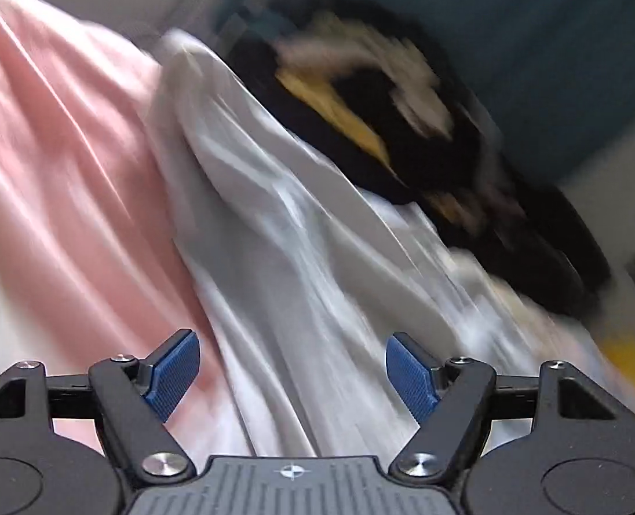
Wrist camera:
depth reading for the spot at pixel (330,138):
96.4 cm
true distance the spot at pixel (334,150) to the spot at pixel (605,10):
124.9 cm
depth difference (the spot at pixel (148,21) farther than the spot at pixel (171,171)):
90.3 cm
